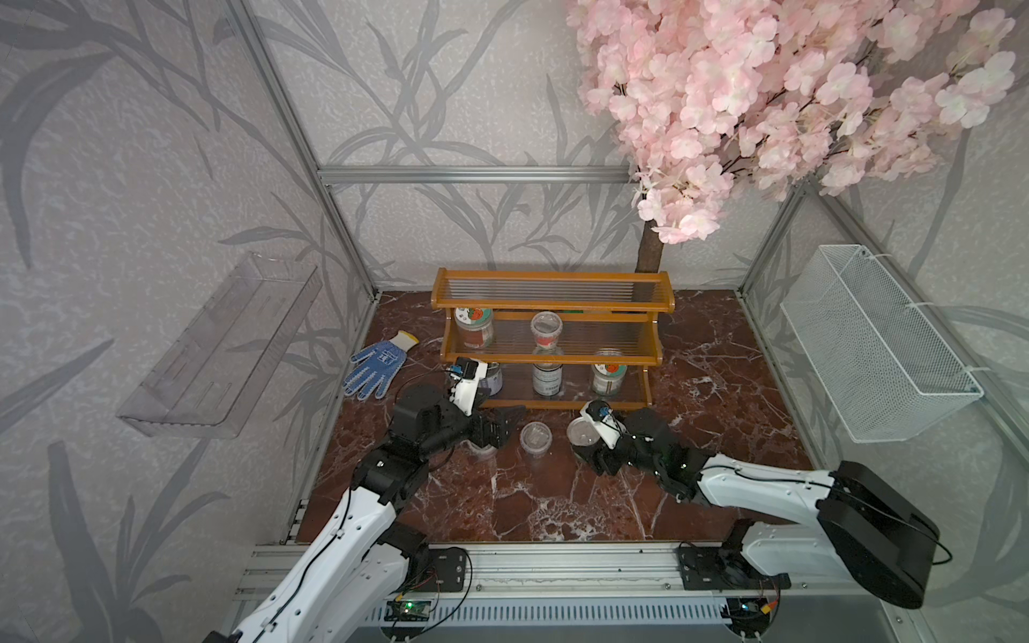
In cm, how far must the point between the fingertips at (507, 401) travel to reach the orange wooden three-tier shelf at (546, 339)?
18.5
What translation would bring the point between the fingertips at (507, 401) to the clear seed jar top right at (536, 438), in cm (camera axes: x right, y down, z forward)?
5.3, 10.5, 12.0
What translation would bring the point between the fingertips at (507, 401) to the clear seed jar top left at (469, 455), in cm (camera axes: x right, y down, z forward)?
-10.0, 15.4, 15.4
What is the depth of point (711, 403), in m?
0.990
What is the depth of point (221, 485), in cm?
70.8
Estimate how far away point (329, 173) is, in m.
0.949
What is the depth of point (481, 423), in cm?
64.2
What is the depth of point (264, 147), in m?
0.810
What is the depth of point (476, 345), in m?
0.894
